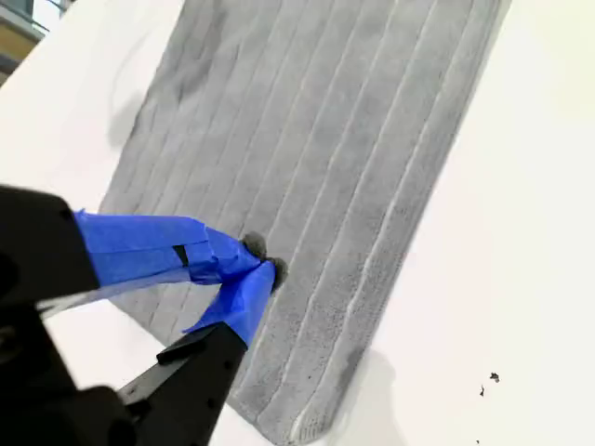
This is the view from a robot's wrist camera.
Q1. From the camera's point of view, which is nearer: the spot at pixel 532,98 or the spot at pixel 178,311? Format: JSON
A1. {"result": "spot at pixel 532,98"}

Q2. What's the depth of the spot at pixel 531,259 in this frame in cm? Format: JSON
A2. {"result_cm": 18.7}

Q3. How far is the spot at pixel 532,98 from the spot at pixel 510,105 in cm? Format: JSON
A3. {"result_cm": 1.0}

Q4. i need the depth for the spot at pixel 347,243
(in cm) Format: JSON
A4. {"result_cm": 22.6}

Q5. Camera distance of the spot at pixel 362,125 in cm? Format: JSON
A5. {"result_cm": 24.0}

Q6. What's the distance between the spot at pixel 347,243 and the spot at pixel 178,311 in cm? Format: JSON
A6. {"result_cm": 12.9}

